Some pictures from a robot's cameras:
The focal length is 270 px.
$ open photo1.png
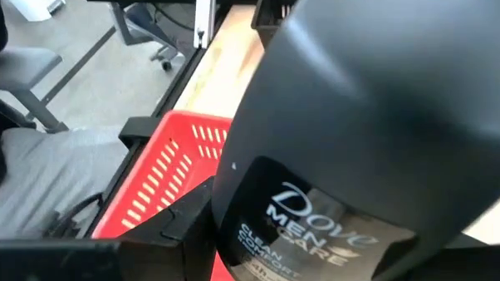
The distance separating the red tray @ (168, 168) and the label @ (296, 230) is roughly eighteen centimetres.
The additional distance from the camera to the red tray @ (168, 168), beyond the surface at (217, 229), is fourteen centimetres.
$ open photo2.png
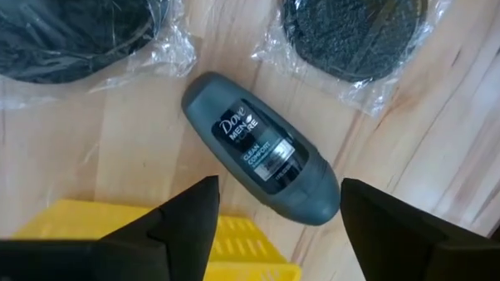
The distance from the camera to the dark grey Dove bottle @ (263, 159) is fourteen centimetres.
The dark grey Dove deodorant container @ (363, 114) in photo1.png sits four centimetres from the camera.
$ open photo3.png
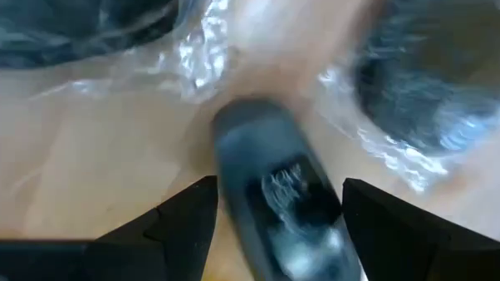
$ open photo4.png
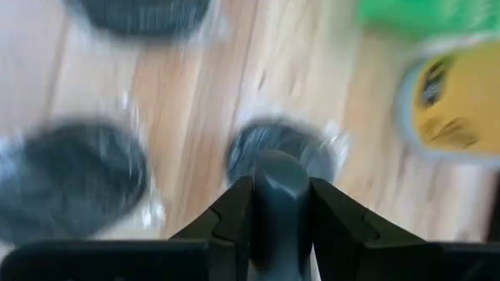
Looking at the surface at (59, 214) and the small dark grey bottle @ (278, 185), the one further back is the surface at (59, 214).
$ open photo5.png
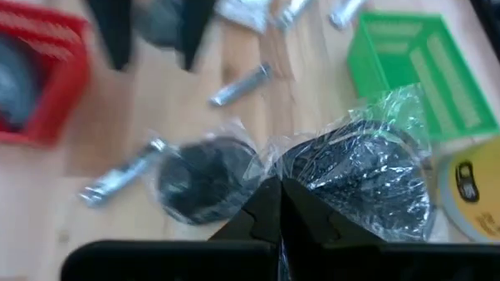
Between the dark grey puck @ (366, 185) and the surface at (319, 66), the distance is twenty-three centimetres.
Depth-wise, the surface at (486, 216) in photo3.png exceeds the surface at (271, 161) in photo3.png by nine centimetres.
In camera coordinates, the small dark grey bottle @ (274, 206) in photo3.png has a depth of nine centimetres.
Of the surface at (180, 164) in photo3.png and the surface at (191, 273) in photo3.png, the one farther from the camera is the surface at (180, 164) in photo3.png.
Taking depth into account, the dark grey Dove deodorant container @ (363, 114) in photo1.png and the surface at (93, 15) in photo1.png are two hundred thirty-five centimetres apart.
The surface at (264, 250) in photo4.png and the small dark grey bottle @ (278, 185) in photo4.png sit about two centimetres from each other.
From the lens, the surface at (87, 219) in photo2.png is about fifteen centimetres away.
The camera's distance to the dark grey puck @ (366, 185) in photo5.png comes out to twelve centimetres.
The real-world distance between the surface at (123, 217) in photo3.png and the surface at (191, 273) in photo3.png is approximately five centimetres.
